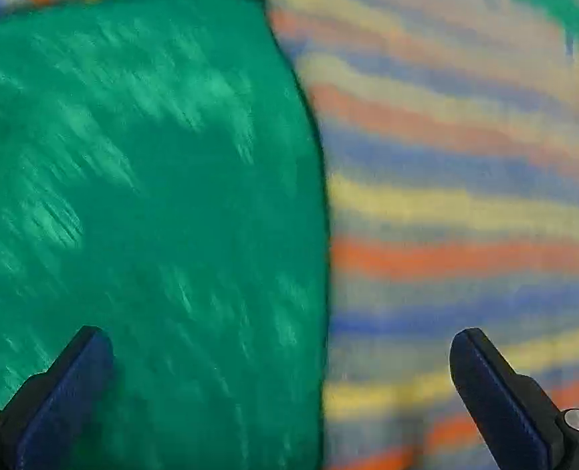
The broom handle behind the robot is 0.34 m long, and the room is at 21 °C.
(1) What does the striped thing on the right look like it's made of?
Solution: It looks like it's made of soft fabric.
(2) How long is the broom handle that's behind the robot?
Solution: The broom handle is 0.34 m long.
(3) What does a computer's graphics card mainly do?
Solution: A graphics card mainly produces the images that a computer shows on its screen.
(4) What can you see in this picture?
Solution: I can see a green cloth with pale flecks, a multicoloured striped cloth, and two dark gripper fingers.
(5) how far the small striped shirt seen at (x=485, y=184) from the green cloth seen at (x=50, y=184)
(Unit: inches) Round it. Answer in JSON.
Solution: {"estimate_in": 8}
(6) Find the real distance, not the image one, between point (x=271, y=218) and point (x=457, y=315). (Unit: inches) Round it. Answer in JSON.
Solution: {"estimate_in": 3}
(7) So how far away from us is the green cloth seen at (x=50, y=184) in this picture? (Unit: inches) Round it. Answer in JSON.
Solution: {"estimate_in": 5}
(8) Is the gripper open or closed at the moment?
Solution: The gripper is open, with its two dark fingertips wide apart.
